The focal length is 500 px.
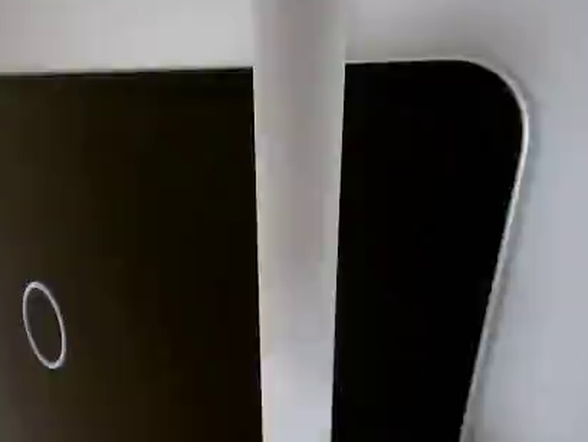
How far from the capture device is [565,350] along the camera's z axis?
0.251 ft

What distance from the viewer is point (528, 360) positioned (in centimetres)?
7.9

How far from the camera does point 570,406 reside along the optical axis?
0.08 meters

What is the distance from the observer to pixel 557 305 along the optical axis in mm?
77
